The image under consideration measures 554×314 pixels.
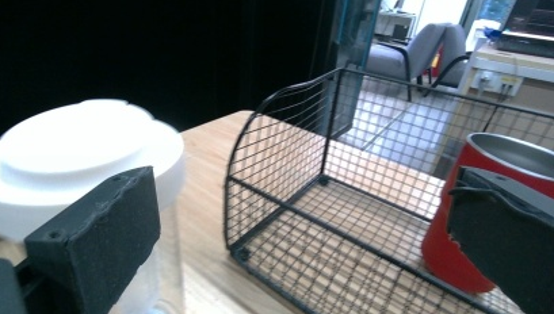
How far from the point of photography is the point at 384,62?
311.0 centimetres

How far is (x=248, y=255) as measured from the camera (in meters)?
0.294

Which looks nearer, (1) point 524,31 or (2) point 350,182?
(2) point 350,182

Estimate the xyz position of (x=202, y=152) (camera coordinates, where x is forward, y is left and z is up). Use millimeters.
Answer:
(478, 121, 8)

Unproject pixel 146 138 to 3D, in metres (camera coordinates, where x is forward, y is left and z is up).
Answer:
(0.135, 0.060, 0.008)

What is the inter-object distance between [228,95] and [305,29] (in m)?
0.507

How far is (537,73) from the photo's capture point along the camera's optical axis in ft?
3.930

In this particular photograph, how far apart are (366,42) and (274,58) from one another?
0.723 meters

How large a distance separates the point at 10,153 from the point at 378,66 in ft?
11.178

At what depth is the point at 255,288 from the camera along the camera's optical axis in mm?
268

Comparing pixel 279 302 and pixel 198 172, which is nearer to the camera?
pixel 279 302

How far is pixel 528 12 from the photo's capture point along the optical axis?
1458 millimetres

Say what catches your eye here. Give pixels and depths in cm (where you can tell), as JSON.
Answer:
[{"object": "red cup", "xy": [453, 252]}, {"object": "wire basket", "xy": [289, 137]}, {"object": "lidded cup", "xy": [79, 150], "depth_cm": 11.6}]

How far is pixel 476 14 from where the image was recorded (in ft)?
11.746

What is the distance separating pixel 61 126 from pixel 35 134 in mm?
11

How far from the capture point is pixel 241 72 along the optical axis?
5.051ft

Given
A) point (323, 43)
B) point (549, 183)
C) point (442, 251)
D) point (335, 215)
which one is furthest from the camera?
point (323, 43)

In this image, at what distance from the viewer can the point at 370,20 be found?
1780mm
